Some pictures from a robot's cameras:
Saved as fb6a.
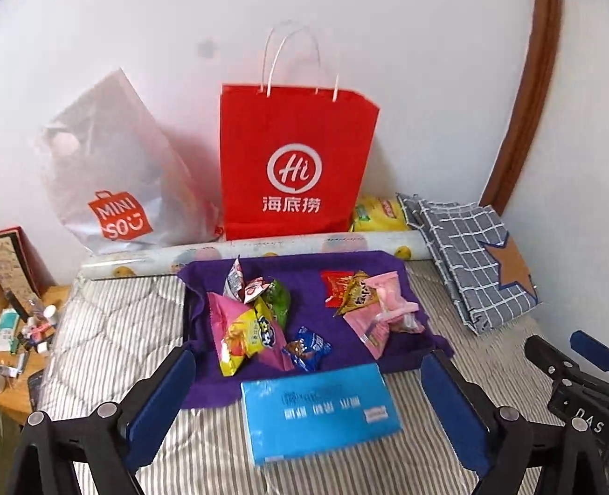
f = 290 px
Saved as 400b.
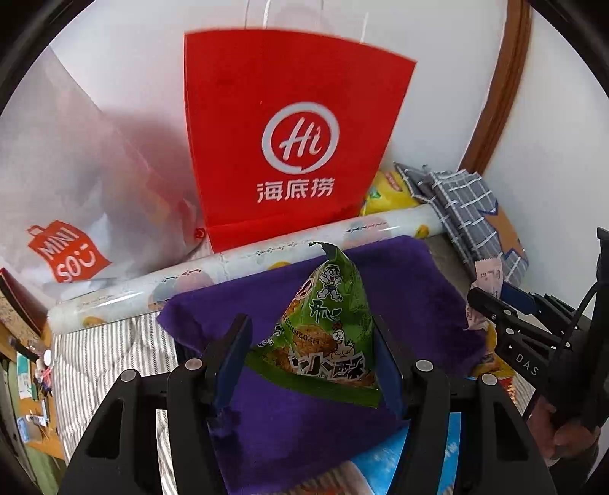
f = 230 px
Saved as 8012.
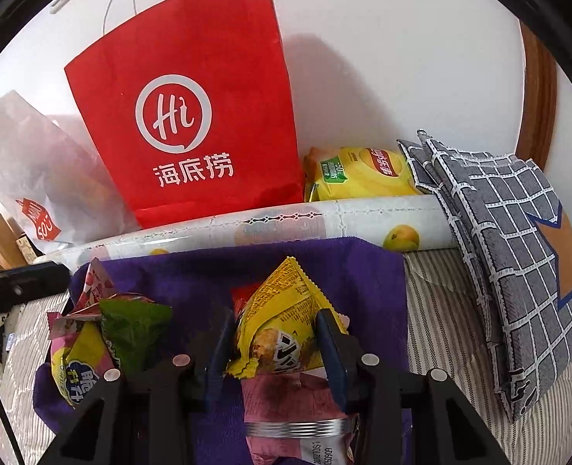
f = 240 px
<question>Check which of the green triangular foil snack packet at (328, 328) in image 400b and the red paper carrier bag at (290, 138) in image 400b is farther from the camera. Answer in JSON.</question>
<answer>{"estimate": "red paper carrier bag"}</answer>
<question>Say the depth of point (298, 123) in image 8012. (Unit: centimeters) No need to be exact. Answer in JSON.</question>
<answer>{"estimate_cm": 32}</answer>
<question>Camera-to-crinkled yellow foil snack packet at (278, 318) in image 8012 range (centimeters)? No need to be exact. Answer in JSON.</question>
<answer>{"estimate_cm": 10}</answer>
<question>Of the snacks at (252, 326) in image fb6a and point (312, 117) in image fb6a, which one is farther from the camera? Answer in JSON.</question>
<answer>{"estimate": "point (312, 117) in image fb6a"}</answer>
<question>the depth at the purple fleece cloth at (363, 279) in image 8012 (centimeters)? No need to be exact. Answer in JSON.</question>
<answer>{"estimate_cm": 18}</answer>
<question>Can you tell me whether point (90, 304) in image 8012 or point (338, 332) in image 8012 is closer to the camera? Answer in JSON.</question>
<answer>{"estimate": "point (338, 332) in image 8012"}</answer>
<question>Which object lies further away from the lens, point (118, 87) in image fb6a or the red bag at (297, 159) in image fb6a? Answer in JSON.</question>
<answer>{"estimate": "red bag at (297, 159) in image fb6a"}</answer>
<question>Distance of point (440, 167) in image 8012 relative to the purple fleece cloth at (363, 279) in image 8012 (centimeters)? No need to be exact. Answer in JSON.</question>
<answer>{"estimate_cm": 14}</answer>
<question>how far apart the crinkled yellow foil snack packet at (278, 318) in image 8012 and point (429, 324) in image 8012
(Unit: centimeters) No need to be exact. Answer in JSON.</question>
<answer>{"estimate_cm": 15}</answer>
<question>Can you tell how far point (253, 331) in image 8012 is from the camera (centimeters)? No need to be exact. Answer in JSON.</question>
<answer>{"estimate_cm": 10}</answer>
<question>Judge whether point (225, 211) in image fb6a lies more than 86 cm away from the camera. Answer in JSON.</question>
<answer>{"estimate": false}</answer>
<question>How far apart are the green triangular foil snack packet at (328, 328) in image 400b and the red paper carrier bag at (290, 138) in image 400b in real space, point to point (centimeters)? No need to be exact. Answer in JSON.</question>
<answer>{"estimate_cm": 20}</answer>
